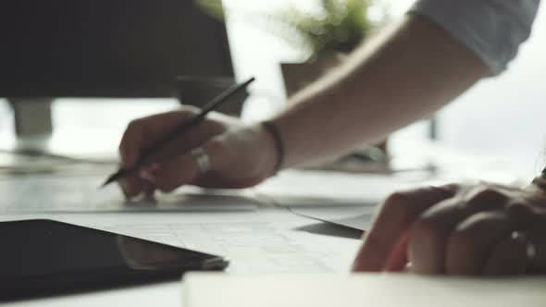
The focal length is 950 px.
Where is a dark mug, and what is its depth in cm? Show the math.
Position in the image: (208, 92)
Edge pixels: (175, 84), (243, 101)
Size in pixels = √((243 − 175)² + (101 − 84)²) = 70 px
Actual size ≈ 8.4 cm
Depth = focal length × actual size ÷ size in pixels = 950 × 8.4 ÷ 70 = 114.0 cm
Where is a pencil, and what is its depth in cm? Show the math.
Position in the image: (179, 130)
Edge pixels: (101, 186), (253, 77)
Size in pixels = √((253 − 101)² + (186 − 77)²) = 187 px
Actual size ≈ 18.3 cm
Depth = focal length × actual size ÷ size in pixels = 950 × 18.3 ÷ 187 = 93.0 cm
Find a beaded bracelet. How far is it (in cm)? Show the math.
Position in the image: (277, 143)
Edge pixels: (270, 121), (279, 169)
Size in pixels = √((279 − 270)² + (169 − 121)²) = 49 px
Actual size ≈ 5.1 cm
Depth = focal length × actual size ÷ size in pixels = 950 × 5.1 ÷ 49 = 98.9 cm
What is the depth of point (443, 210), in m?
0.59
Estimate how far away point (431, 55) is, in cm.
97.7
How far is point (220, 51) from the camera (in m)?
1.24
